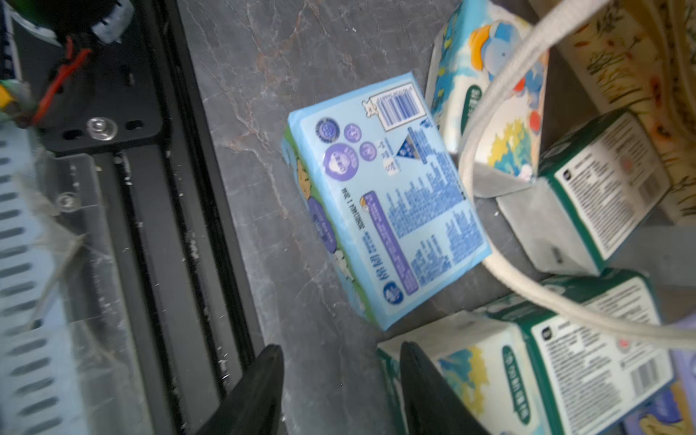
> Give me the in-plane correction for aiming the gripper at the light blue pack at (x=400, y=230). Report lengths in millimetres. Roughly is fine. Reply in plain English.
37 millimetres to the right and 11 millimetres up.
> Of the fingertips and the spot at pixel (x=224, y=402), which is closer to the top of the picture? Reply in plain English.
The fingertips are closer to the top edge than the spot at pixel (x=224, y=402).
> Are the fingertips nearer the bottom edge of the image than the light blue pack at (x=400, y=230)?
Yes.
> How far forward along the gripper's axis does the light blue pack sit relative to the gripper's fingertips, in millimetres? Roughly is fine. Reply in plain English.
Approx. 74 millimetres.
